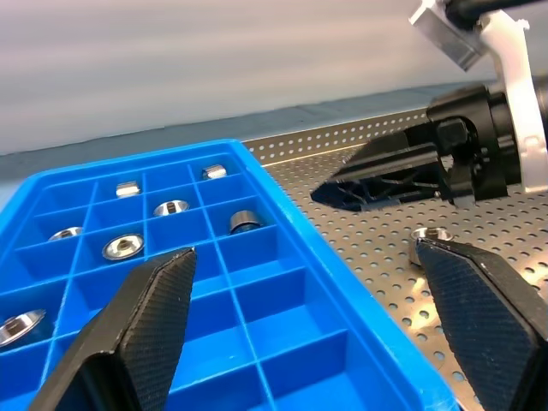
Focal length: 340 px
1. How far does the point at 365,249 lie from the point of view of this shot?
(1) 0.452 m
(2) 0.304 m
2
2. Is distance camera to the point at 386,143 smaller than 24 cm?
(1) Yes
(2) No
1
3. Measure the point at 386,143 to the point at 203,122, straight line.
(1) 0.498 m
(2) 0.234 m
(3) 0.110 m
1
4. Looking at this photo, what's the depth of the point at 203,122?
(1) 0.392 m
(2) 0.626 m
2
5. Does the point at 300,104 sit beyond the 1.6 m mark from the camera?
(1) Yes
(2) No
2
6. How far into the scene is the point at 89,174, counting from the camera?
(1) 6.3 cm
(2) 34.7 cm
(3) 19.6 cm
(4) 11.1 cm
2
